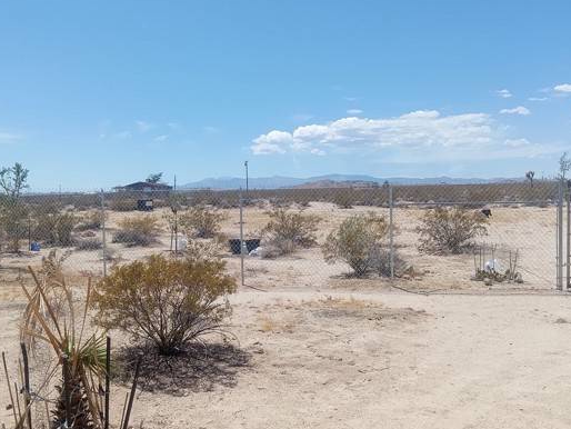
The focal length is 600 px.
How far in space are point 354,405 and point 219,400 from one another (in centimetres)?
139

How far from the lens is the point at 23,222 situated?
2131 centimetres

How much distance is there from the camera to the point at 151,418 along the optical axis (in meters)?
5.66

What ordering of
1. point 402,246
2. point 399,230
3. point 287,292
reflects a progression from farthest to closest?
point 399,230 > point 402,246 > point 287,292

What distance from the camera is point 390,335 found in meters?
8.64

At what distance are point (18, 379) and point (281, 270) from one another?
9.75m

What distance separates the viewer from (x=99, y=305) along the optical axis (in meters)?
6.98

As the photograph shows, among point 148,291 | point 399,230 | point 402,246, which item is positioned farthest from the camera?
point 399,230

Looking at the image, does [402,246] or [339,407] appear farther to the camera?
[402,246]

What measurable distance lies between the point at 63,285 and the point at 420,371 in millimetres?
4292

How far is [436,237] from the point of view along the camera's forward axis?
63.6 ft

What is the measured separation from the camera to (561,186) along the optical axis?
12.1 m

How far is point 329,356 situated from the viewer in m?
7.60

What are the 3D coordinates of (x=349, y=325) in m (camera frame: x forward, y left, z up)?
(9.26, -0.99, -1.71)

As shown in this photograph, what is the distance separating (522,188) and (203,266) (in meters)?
59.1

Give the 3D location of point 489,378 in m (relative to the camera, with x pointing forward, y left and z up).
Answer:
(6.72, -2.27, -1.83)

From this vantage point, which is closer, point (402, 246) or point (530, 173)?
point (402, 246)

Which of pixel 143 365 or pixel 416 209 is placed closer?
pixel 143 365

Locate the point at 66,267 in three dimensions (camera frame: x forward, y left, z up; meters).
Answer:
(16.49, 6.17, -1.49)

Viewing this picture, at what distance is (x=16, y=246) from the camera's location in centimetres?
2001

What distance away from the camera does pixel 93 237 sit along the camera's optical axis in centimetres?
2442

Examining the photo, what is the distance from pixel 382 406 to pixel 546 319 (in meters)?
4.80

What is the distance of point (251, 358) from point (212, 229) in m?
17.8
